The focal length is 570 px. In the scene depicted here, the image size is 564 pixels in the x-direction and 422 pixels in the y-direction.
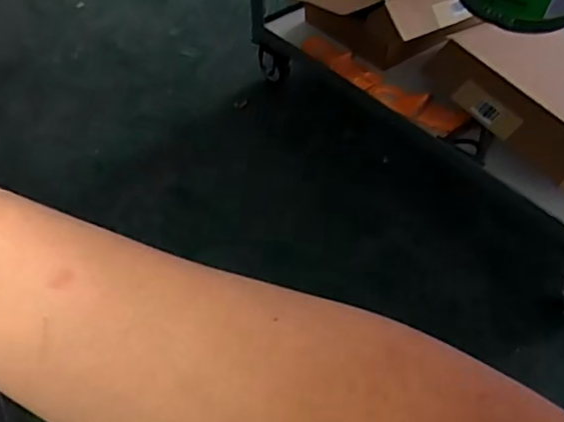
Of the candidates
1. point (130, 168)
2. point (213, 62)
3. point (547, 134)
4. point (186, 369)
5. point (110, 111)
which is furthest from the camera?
point (213, 62)

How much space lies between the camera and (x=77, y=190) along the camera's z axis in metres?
1.12

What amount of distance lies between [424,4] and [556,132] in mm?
385

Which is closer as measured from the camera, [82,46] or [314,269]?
[314,269]

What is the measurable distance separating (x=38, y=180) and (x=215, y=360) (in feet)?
3.48

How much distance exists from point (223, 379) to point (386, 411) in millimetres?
55

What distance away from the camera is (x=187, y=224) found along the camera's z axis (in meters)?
1.05

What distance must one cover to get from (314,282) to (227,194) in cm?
26.6

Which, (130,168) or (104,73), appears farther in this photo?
(104,73)

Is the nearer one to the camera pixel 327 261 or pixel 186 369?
pixel 186 369

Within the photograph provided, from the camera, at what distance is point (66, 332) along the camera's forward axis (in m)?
0.20

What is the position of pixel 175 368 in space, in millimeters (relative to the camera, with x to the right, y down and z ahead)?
(-36, 53, 192)

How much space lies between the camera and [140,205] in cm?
108.4

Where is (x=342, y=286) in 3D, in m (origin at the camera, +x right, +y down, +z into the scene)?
(0.101, 0.126, 0.956)

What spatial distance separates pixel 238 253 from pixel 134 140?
1.262ft

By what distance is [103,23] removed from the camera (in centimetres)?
152.1

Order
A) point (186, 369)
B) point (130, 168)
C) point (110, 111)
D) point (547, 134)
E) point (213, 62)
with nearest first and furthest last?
point (186, 369) < point (547, 134) < point (130, 168) < point (110, 111) < point (213, 62)

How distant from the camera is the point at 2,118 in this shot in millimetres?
1282

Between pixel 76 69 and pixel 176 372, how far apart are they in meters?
1.36

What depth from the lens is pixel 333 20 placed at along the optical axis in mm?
1276

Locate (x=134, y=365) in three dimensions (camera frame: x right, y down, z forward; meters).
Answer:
(-0.050, 0.052, 0.194)

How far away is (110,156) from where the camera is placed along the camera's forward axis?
3.876 feet

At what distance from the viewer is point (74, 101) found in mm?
1320
